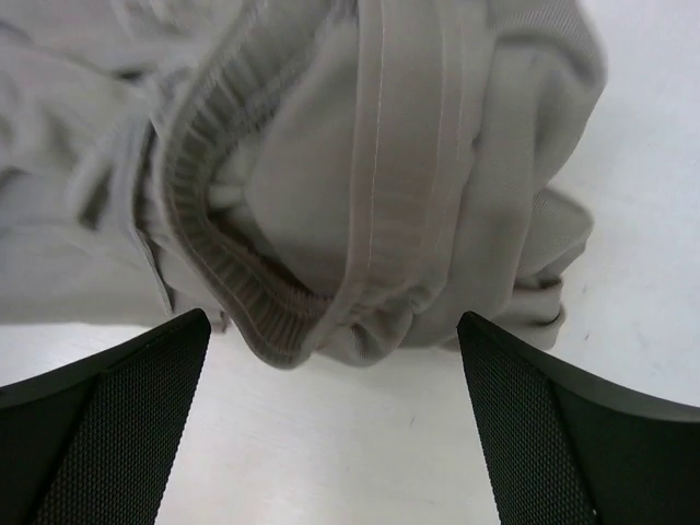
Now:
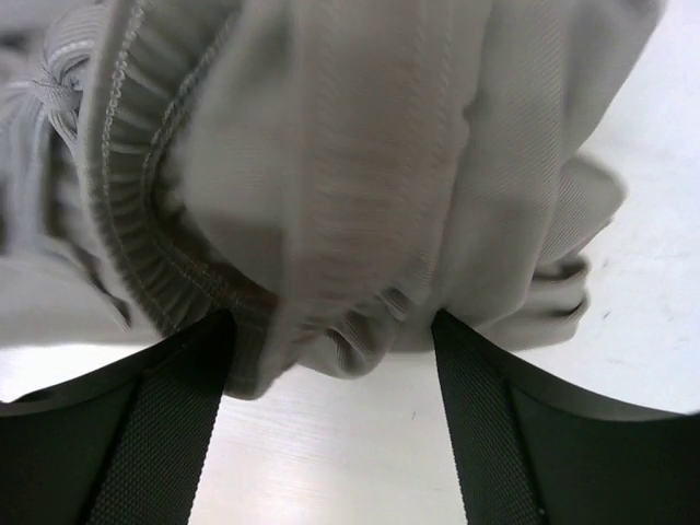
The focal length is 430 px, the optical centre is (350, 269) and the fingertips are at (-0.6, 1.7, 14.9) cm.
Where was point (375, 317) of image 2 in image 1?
[394, 312]
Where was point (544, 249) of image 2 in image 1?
[523, 263]
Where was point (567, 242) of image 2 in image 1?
[543, 256]
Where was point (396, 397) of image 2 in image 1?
[397, 399]
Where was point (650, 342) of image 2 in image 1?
[627, 366]
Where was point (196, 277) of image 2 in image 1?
[253, 266]
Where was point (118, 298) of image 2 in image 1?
[169, 285]
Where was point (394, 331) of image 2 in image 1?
[408, 325]
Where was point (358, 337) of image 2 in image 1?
[377, 328]
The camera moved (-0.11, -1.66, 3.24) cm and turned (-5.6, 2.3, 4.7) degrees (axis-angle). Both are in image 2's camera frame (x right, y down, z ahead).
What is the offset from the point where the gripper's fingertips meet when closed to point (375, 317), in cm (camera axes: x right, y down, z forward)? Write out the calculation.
In image 1: (394, 312)
Lens distortion: small
With the camera's turn undone = (394, 312) rotated by (5.6, -2.3, -4.7) degrees = (378, 267)
Disparity in y = 267 - 317 = -50 px
Pixels from centre = 267 - 269 = -2 px
Depth = (focal length * move down - pixels from centre * move ahead) / disparity = (430 * (-1.66) - (-2) * 3.24) / (-50) = (-713.8 - (-6.48)) / (-50) = -707.32 / (-50) = 14.1 cm
Right of the camera = (x - centre x) * depth / focal length = (375 - 350) * 14.1 / 430 = 0.8 cm
Down from the camera = (y - centre y) * depth / focal length = (317 - 269) * 14.1 / 430 = 1.6 cm
Offset = (right, down, depth) - fingertips = (0.8, 1.6, 14.1) - (-0.6, 1.7, 14.9) = (1.4, -0.1, -0.8) cm
Is that point where the fingertips would close? yes
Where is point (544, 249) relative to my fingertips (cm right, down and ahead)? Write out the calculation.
In image 1: (523, 263)
Lens distortion: small
With the camera's turn undone = (523, 263) rotated by (5.6, -2.3, -4.7) degrees = (502, 208)
Disparity in x = 502 - 544 = -42 px
Pixels from centre = 502 - 350 = 152 px
Depth = (focal length * move right - pixels from centre * move ahead) / disparity = (430 * (-0.11) - 152 * 3.24) / (-42) = (-47.3 - 492.48) / (-42) = -539.78 / (-42) = 12.9 cm
Right of the camera = (x - centre x) * depth / focal length = (544 - 350) * 12.9 / 430 = 5.8 cm
Down from the camera = (y - centre y) * depth / focal length = (249 - 269) * 12.9 / 430 = -0.6 cm
Offset = (right, down, depth) - fingertips = (5.8, -0.6, 12.9) - (-0.6, 1.7, 14.9) = (6.4, -2.3, -2.0) cm
Is that point where the fingertips would close? no
